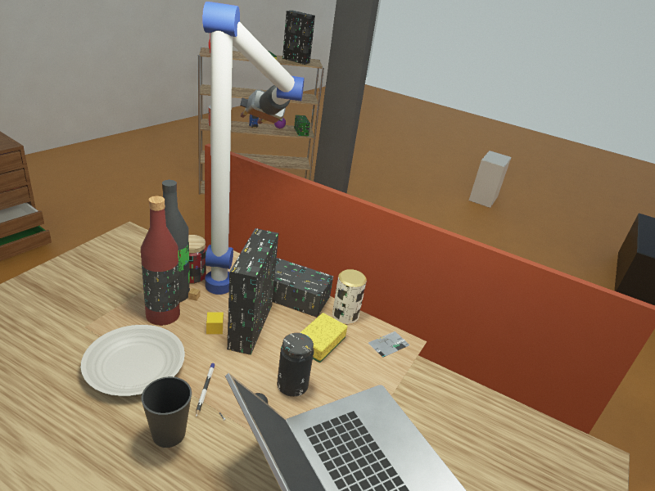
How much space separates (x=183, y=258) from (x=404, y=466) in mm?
646

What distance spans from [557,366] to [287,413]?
2.692ft

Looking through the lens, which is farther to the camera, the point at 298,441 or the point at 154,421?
the point at 298,441

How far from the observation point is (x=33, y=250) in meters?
2.349

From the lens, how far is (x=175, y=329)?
1.149 metres

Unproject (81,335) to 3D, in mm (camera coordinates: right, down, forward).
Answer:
(-529, 193, 1098)

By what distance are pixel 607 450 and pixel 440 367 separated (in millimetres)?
358

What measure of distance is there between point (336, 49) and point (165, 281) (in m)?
2.014

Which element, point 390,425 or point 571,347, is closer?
point 390,425

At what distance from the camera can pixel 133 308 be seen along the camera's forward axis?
118.7 centimetres

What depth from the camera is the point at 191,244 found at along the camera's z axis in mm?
1248

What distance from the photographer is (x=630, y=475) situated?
173.3 cm

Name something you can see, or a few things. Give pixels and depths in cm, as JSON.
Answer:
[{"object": "cup", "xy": [165, 402], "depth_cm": 92.2}, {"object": "bottle", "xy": [160, 268], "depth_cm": 107.0}, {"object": "box", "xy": [300, 287], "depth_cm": 122.6}, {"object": "block", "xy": [214, 322], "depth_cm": 113.2}]

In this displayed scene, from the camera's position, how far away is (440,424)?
3.352ft

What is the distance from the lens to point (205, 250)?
126.6 centimetres

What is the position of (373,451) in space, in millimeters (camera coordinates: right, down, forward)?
(85, 376, 934)

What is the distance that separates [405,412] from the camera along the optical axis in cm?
103.6
